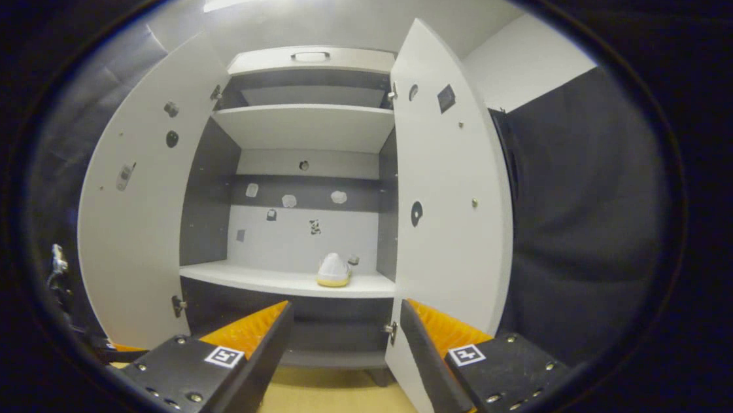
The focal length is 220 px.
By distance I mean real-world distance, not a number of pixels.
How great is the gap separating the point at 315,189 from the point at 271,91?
1.387 feet

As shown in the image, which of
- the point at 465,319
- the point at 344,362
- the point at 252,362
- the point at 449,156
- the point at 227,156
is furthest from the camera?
the point at 227,156

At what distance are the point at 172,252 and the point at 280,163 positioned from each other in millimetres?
487

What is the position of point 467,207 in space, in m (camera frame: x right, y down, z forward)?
(0.096, 0.000, 0.184)

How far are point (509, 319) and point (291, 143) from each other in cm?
139.0

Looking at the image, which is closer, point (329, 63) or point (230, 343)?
point (230, 343)

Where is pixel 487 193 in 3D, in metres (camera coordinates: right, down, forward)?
(0.102, -0.014, 0.155)

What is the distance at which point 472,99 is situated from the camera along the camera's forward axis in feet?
0.538

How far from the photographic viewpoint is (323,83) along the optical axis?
538 mm

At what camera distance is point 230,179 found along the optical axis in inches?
22.78

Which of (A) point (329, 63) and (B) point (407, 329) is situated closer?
(B) point (407, 329)

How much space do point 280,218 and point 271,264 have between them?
174 mm

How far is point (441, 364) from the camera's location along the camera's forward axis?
6.2 cm

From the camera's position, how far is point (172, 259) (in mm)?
273

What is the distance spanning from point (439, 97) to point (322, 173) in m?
0.519

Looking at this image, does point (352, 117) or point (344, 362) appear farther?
point (352, 117)

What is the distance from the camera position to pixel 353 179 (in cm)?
69.8

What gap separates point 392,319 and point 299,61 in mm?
782

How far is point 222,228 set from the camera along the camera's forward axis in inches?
21.53

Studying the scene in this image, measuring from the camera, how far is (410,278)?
29.6 cm

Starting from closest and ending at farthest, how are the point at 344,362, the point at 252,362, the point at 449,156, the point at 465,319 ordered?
the point at 252,362
the point at 465,319
the point at 449,156
the point at 344,362

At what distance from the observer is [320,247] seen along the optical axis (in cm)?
64.0

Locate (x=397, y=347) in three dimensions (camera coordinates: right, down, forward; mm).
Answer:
(61, 276, 285)
